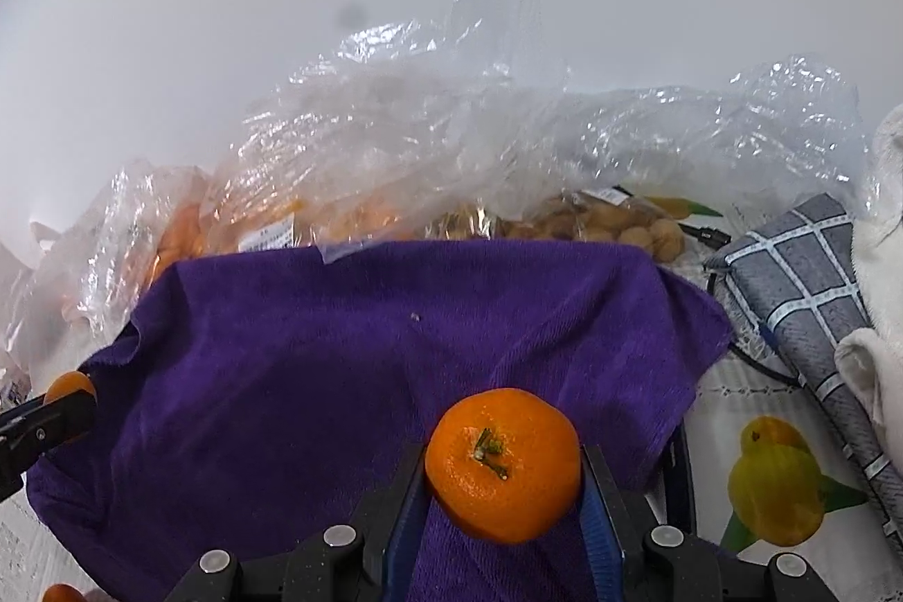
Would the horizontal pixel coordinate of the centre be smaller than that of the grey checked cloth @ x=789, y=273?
yes
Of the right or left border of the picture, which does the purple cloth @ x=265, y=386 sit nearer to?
left
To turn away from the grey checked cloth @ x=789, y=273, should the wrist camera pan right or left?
left
